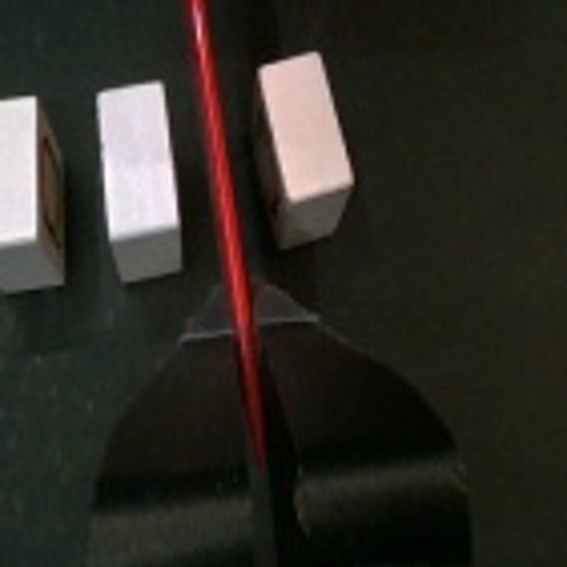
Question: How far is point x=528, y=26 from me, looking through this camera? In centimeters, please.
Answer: around 28.6 centimeters

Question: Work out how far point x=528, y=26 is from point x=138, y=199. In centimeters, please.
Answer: around 19.0 centimeters

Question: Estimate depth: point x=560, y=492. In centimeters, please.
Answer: around 23.8 centimeters

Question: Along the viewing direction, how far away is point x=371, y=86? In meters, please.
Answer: around 0.271 meters

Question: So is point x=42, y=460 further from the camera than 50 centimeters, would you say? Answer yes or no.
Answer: no

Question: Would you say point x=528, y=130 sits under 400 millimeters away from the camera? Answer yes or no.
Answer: yes

